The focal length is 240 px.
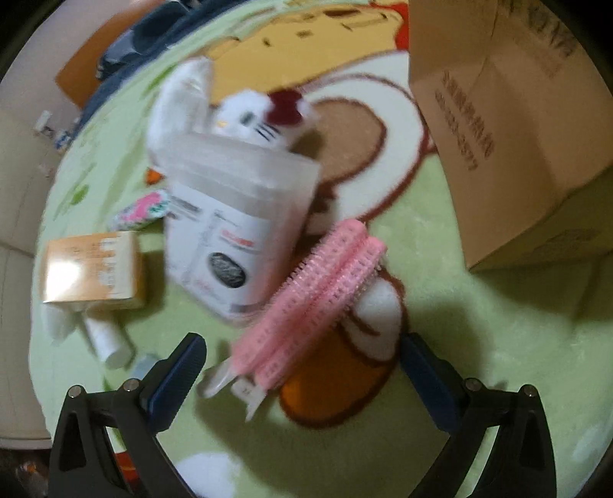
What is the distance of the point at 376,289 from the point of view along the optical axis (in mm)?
104

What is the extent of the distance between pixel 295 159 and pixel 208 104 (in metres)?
0.08

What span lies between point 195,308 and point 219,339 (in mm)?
26

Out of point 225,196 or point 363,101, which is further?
point 363,101

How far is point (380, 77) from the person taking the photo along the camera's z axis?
13.4cm

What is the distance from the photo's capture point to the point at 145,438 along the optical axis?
4.1cm

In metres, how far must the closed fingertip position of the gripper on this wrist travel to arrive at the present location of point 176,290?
0.09

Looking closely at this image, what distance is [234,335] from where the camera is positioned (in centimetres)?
12.0

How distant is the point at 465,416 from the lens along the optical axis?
4.8 centimetres

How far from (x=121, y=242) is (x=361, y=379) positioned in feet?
0.52

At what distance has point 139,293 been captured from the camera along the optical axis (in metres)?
0.12

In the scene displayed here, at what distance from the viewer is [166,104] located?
0.331 feet

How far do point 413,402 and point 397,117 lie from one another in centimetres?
16.4

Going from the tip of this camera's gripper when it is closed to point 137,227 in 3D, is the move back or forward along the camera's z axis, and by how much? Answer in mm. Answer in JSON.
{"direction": "forward", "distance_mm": 23}

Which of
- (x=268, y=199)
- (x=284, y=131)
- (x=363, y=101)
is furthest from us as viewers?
(x=363, y=101)

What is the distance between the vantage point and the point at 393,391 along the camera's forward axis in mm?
90

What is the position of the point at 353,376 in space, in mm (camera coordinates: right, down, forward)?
(23, 51, 97)

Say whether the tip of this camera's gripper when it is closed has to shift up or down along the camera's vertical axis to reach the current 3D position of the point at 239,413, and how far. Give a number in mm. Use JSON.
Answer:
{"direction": "down", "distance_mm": 47}

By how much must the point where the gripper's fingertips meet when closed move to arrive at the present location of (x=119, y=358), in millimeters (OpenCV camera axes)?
(-142, 36, 0)

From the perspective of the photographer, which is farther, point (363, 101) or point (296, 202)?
point (363, 101)

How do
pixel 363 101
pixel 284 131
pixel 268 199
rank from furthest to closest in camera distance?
pixel 363 101
pixel 284 131
pixel 268 199

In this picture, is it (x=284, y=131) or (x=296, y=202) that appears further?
(x=284, y=131)

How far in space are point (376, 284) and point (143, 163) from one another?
0.836ft

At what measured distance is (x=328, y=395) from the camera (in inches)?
3.86

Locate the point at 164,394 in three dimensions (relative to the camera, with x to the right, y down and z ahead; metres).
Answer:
(-0.050, 0.047, 0.065)

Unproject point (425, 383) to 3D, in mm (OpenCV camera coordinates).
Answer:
(48, 46, 74)

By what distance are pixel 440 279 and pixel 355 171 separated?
7.3cm
